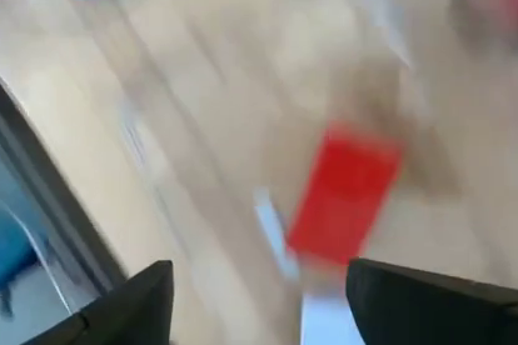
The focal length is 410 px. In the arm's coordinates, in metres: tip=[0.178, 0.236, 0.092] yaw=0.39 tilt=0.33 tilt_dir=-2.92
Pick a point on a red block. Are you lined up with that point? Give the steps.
Red block: at (344, 194)
Where the gripper would land: (311, 198)
Error right in the picture: about 0.015 m
Error up in the picture: about 0.004 m
Picture right, in the arm's axes = (cos(yaw), sin(yaw)) = (cos(0.39), sin(0.39)) = (0.925, 0.380)
Picture up, in the arm's axes = (-sin(yaw), cos(yaw)) = (-0.380, 0.925)
Move = error right * picture right + error up * picture up = 0.015 * (0.925, 0.380) + 0.004 * (-0.380, 0.925) = (0.012, 0.009) m
Target = tip + move = (0.178, 0.236) + (0.012, 0.009) = (0.190, 0.245) m
Distance to move = sqrt(0.012^2 + 0.009^2) = 0.015 m
Lined up (within 0.02 m)? 0.015 < 0.02, so yes
